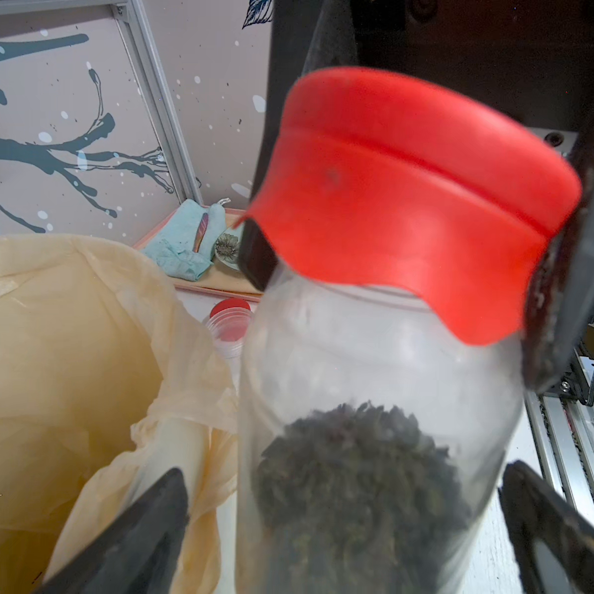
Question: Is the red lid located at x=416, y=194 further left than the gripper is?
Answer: No

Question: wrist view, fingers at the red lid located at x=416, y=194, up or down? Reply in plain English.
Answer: I'd say up.

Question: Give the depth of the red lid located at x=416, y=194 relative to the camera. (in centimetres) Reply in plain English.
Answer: 4.8 cm.

